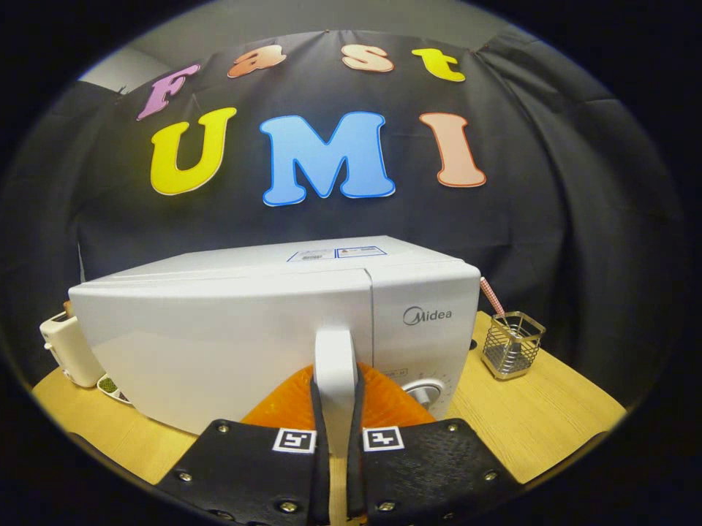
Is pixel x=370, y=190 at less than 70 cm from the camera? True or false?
True.
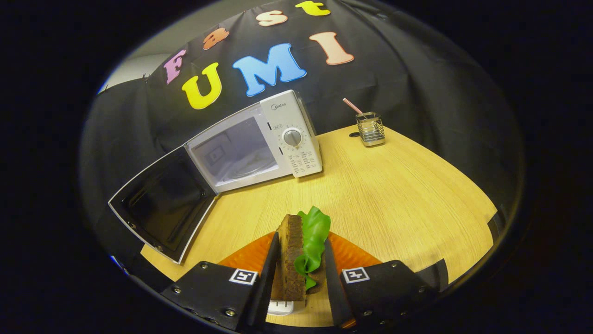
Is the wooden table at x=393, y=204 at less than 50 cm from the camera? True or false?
True.
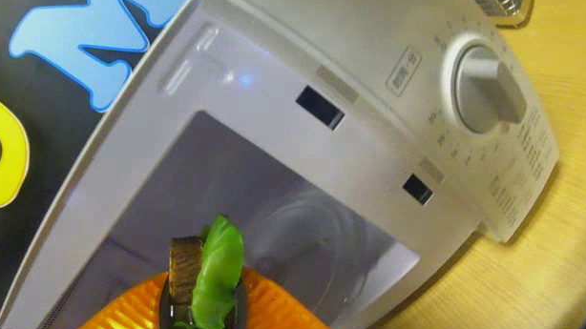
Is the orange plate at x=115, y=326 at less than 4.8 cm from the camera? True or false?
False.
